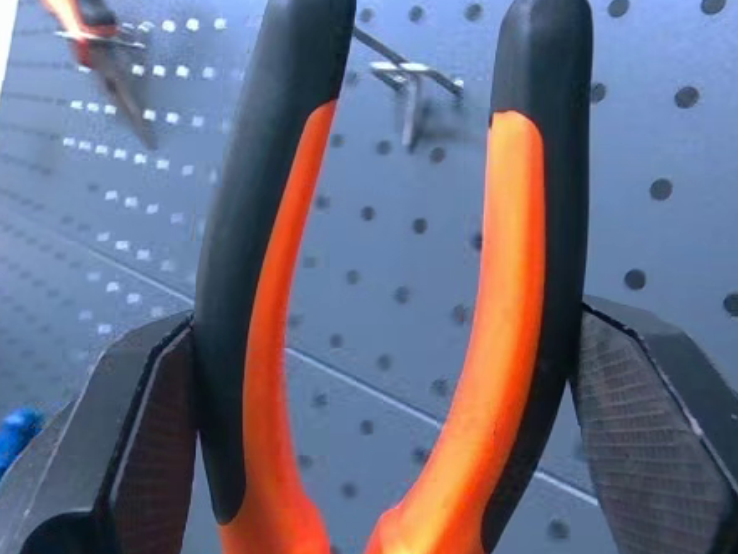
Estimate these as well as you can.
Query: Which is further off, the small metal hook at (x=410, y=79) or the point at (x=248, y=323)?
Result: The small metal hook at (x=410, y=79).
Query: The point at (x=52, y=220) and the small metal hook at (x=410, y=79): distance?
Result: Approx. 0.302 meters.
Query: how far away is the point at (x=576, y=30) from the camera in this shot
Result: Approx. 0.092 meters.
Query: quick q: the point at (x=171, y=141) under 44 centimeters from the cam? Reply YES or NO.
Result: YES.
